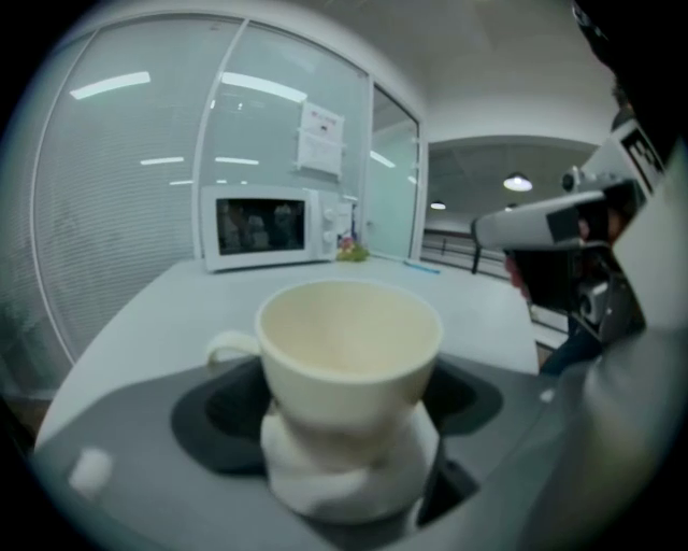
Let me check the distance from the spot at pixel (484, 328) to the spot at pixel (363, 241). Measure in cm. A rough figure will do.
As the crow flies, the spot at pixel (484, 328) to the spot at pixel (363, 241) is 116 cm.
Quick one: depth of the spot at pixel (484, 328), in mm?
From the lens, the spot at pixel (484, 328) is about 198 mm away.
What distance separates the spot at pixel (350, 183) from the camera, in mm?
Looking through the camera, the spot at pixel (350, 183) is about 1085 mm away.
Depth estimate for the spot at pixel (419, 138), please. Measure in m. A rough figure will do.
The estimated depth of the spot at pixel (419, 138) from the camera is 1.53 m.
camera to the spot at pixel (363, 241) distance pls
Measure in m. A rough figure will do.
The distance between the lens and the spot at pixel (363, 241) is 1.30 m.
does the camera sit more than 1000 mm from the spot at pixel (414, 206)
yes
